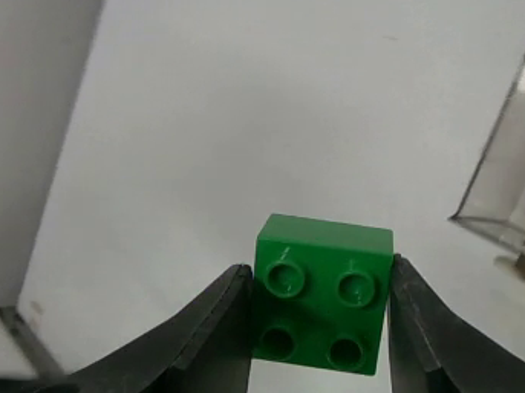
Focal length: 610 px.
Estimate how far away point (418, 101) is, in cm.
39.1
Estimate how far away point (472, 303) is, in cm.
35.6
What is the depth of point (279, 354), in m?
0.138
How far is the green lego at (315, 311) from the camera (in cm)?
13.8
